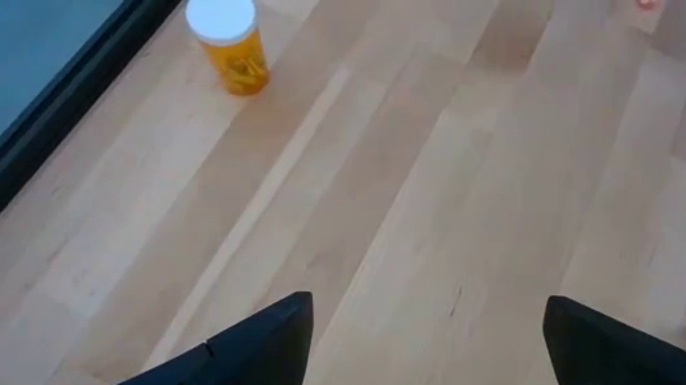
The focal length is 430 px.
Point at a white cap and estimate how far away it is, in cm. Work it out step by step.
Location: (227, 30)
Edges: (189, 23), (255, 23)
Apparent span = 255 - 189 = 66 px
Physical span ≈ 4.3 cm
Distance = focal length × physical span / apparent span = 430 × 4.3 / 66 = 28.0 cm
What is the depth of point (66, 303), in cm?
28.6
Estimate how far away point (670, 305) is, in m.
0.321
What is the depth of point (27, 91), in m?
0.376
